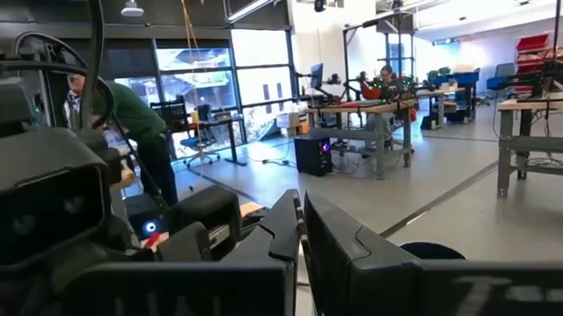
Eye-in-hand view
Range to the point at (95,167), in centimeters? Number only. 14.3
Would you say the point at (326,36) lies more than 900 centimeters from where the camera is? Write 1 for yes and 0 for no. 0
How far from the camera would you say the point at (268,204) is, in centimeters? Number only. 291.0
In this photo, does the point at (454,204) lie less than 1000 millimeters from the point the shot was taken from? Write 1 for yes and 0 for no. 0
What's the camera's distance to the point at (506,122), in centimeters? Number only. 231.8
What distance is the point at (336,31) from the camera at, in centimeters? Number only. 507.1
